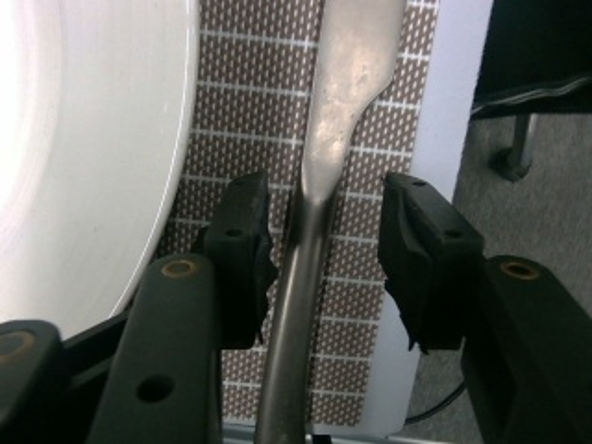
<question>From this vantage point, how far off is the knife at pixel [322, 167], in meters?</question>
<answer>0.11 meters</answer>
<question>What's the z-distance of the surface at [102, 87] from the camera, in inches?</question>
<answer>3 inches</answer>
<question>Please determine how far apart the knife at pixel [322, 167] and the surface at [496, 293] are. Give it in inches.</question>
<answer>2 inches</answer>
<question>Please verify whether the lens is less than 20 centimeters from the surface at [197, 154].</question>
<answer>yes</answer>
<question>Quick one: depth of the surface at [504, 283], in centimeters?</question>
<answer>6 centimeters</answer>
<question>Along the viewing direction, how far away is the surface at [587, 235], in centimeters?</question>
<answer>79 centimeters</answer>
